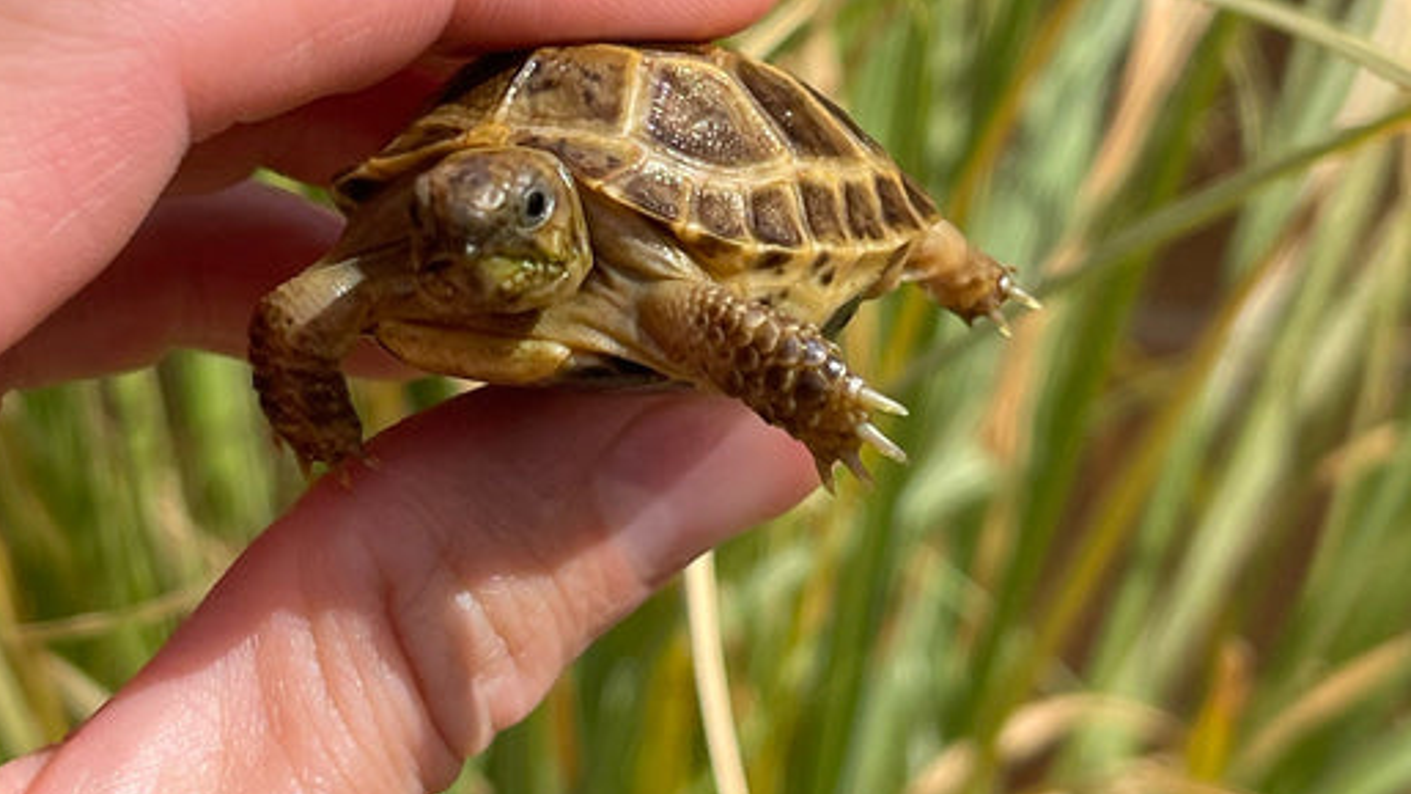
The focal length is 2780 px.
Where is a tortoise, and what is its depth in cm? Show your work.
Position in the image: (619, 243)
Opposite edges: (256, 309), (1008, 270)
Size in the image = √((1008 − 256)² + (309 − 270)²) = 753 px
Actual size ≈ 4.9 cm
Distance from the camera = focal length × actual size / size in the image = 2780 × 4.9 / 753 = 18.1 cm
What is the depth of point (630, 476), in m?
0.185
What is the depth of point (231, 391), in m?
0.243
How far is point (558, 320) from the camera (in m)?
0.180
